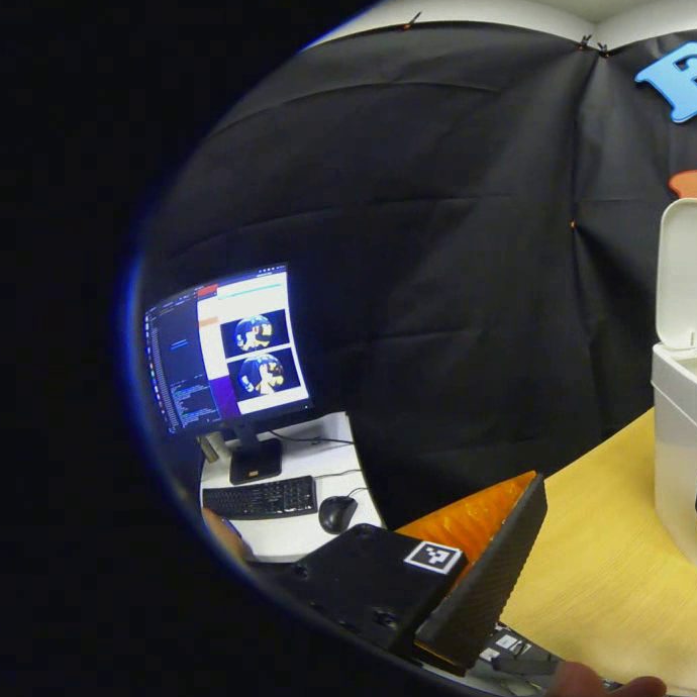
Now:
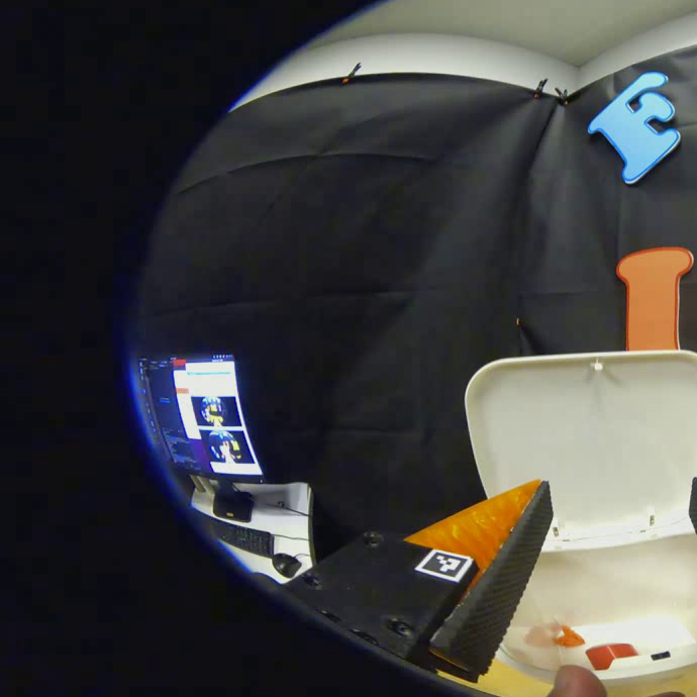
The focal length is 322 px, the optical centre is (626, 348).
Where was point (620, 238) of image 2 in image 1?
[670, 161]
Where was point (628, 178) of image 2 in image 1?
[677, 118]
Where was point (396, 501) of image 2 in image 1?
[447, 407]
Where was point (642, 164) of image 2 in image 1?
[689, 110]
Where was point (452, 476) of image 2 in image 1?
[505, 373]
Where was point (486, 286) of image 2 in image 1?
[546, 195]
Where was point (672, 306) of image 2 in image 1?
out of view
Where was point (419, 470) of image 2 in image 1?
[475, 369]
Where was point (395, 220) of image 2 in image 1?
[460, 137]
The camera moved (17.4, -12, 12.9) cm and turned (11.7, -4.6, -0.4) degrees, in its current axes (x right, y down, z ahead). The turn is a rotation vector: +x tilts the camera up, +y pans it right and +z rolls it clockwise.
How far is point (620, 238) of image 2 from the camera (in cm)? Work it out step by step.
In image 1: (670, 161)
Lens distortion: too large to triangulate
Depth ≈ 59.4 cm
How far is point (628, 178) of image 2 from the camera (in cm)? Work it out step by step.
In image 1: (677, 118)
Lens distortion: too large to triangulate
Depth ≈ 57.5 cm
